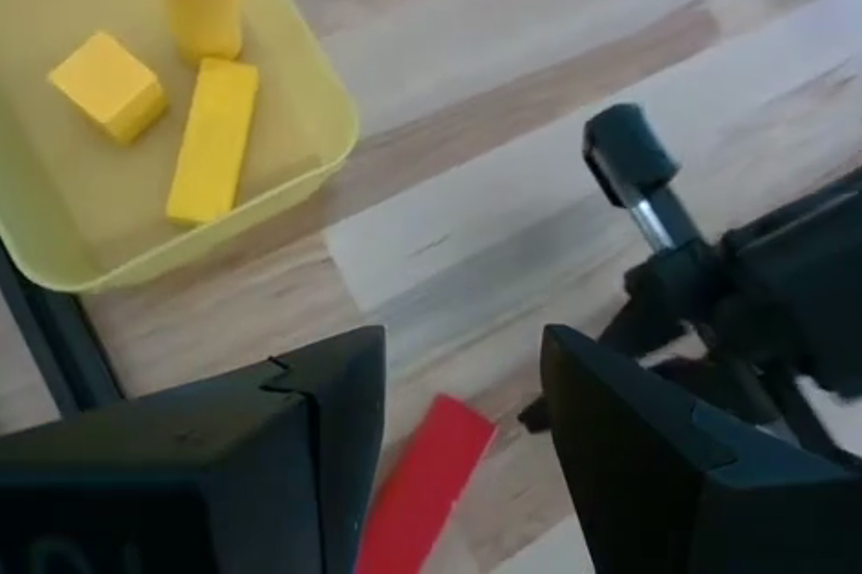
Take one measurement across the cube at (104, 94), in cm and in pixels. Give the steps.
Actual size ≈ 3.0 cm
Edges: (87, 113), (137, 60)
Size in pixels = √((137 − 87)² + (113 − 60)²) = 73 px
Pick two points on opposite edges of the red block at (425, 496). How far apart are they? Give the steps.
Actual size ≈ 3.2 cm
Edges: (389, 477), (450, 510)
Size in pixels = √((450 − 389)² + (510 − 477)²) = 69 px
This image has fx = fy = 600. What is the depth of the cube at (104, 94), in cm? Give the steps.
Depth = focal length × actual size / size in pixels = 600 × 3.0 / 73 = 24.7 cm
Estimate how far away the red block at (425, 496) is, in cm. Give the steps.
Depth = focal length × actual size / size in pixels = 600 × 3.2 / 69 = 27.8 cm
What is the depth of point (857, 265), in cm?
16.8
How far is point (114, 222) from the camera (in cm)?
26.1
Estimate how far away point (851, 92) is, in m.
0.364
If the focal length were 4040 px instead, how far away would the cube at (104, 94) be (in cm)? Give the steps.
Depth = focal length × actual size / size in pixels = 4040 × 3.0 / 73 = 166.0 cm
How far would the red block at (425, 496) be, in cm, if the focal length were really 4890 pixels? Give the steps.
Depth = focal length × actual size / size in pixels = 4890 × 3.2 / 69 = 226.8 cm
